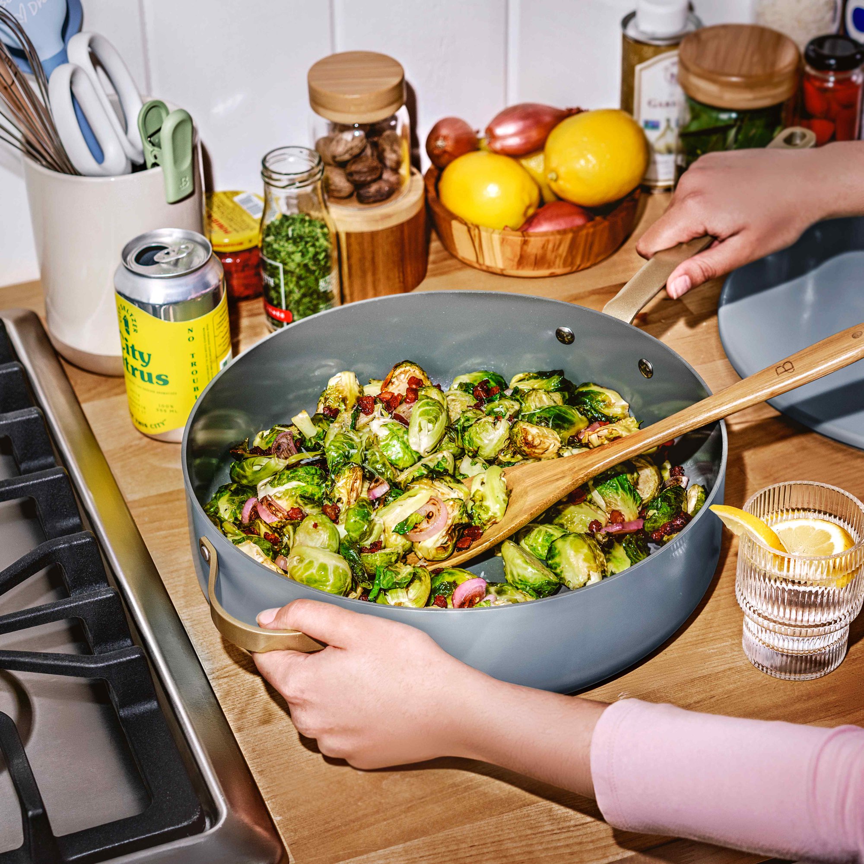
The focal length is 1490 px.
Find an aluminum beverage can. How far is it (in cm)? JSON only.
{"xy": [169, 326], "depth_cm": 84.6}
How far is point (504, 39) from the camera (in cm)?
107.3
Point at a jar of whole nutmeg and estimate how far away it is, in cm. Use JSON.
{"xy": [361, 127], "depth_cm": 95.8}
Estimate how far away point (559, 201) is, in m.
1.033
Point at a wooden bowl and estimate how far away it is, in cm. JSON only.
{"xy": [533, 244], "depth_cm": 100.1}
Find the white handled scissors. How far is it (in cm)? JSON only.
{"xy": [96, 107], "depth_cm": 87.1}
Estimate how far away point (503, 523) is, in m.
0.810
